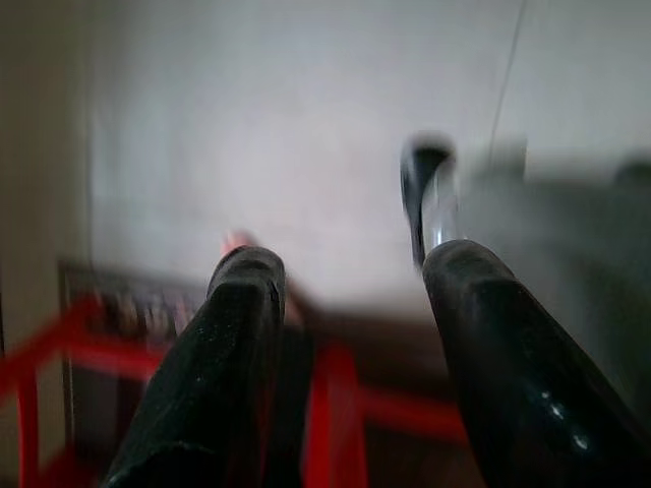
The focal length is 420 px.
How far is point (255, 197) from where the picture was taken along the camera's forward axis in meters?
0.638

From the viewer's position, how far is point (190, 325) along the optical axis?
6.5cm

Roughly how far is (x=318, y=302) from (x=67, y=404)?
0.543 metres

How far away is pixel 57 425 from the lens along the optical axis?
0.800 meters

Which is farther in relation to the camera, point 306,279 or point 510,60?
point 306,279

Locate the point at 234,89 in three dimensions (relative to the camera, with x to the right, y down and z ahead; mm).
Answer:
(-135, -221, 599)

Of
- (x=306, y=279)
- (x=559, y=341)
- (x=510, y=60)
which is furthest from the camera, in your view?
(x=306, y=279)

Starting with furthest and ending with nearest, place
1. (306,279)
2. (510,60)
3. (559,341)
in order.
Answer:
(306,279)
(510,60)
(559,341)

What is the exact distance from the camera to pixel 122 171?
2.134 feet

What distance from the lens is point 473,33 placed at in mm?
551

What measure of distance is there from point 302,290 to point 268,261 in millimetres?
581

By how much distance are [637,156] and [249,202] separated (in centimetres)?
56.2

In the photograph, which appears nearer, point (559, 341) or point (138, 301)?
point (559, 341)

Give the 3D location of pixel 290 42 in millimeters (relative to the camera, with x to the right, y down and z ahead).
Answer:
(-50, -279, 574)

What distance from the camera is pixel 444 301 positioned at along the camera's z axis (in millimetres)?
88

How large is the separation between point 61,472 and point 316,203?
28.84 inches

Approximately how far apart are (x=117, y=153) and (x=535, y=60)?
24.80 inches

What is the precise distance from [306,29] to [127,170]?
350 millimetres

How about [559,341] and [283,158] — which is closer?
[559,341]

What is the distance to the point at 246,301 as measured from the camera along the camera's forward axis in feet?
0.229

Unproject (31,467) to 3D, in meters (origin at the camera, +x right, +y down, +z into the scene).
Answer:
(-0.525, 0.404, 0.728)

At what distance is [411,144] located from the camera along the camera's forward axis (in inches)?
23.28

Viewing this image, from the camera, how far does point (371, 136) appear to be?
59.5 cm
